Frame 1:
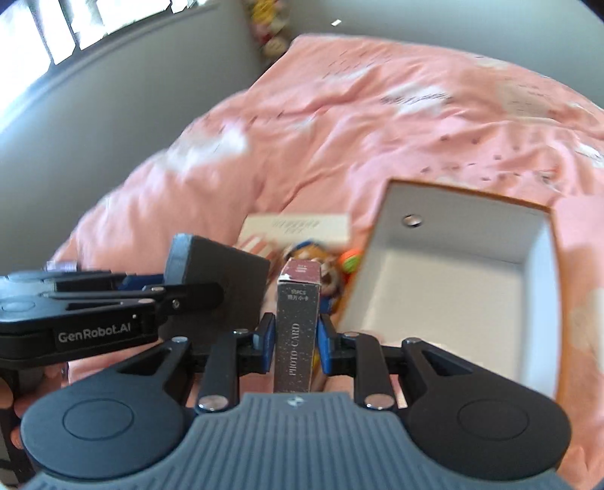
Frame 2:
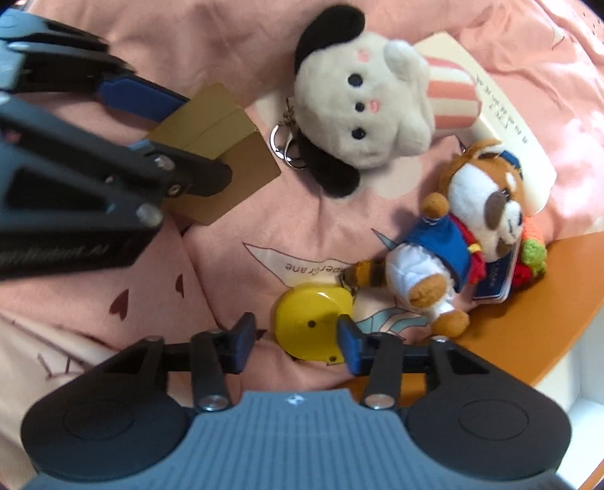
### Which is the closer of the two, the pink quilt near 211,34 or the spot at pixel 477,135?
the pink quilt near 211,34

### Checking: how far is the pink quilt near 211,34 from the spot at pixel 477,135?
around 0.215 m

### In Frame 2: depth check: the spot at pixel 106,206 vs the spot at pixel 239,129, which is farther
the spot at pixel 239,129

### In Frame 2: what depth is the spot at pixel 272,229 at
around 0.208 m

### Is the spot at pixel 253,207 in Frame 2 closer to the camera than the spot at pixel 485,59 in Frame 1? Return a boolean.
true

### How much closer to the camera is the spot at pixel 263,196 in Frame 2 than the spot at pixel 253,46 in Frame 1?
1.435 m

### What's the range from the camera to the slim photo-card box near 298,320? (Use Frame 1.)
around 0.135 m

